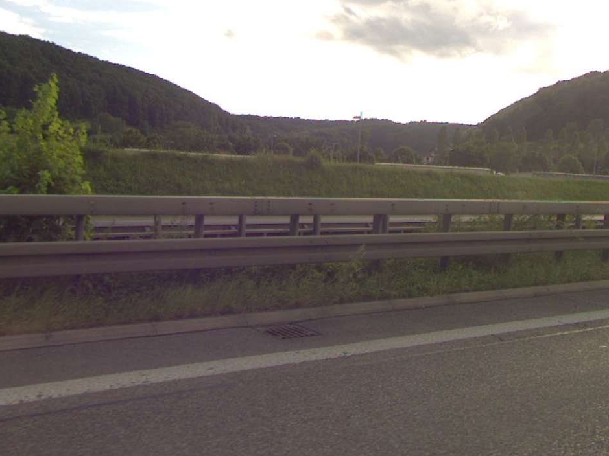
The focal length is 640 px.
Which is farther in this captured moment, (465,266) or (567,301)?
(465,266)

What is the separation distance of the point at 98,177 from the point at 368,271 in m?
21.3

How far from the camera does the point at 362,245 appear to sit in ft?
25.8

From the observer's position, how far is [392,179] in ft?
125

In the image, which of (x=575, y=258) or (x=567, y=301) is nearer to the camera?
(x=567, y=301)

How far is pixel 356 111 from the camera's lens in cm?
4786

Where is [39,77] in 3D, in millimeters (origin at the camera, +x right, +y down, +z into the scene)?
(-2945, -1602, 6760)

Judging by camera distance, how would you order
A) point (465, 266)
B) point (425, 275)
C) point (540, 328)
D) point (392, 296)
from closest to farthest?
point (540, 328) < point (392, 296) < point (425, 275) < point (465, 266)

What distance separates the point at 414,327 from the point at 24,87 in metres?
5.00

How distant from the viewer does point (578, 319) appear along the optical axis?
7.71 m

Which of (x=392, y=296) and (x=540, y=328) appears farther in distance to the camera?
(x=392, y=296)

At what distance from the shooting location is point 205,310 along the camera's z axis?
6498mm

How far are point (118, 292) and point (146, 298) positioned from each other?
0.32 m

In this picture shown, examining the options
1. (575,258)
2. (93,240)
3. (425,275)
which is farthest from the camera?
(575,258)

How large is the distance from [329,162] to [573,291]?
2776cm

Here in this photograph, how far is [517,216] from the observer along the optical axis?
10581mm

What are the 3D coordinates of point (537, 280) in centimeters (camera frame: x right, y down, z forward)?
(336, 71, 975)

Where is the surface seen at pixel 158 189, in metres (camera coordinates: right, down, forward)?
(-1.79, -0.45, 7.65)

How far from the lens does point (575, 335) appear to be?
6.70 metres

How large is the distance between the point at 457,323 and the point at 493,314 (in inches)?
28.7

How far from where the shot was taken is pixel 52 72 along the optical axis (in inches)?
274

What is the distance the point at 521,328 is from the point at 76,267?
179 inches

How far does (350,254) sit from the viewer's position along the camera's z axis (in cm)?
779
